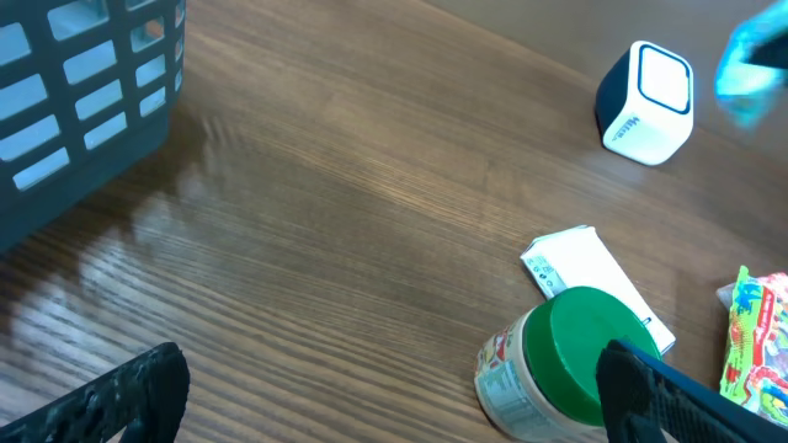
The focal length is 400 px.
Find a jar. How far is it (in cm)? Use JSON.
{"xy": [534, 380], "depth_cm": 19.9}
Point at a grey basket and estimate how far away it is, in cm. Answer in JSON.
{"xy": [91, 51], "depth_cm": 17.8}
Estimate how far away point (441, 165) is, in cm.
36.9
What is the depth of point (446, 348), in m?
0.264
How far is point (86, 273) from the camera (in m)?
0.222
